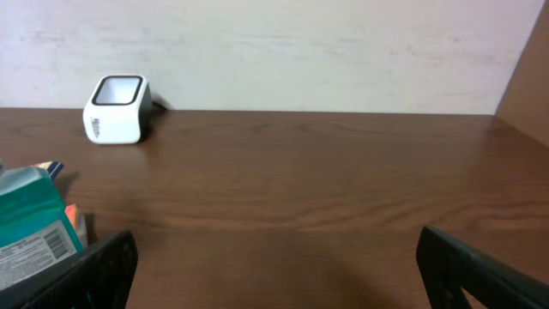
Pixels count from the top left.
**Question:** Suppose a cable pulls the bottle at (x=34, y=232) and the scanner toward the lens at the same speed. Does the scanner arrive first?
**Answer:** No.

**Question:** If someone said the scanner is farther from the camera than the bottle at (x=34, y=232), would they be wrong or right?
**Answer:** Right.

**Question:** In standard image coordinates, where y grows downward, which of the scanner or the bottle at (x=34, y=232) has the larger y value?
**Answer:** The bottle.

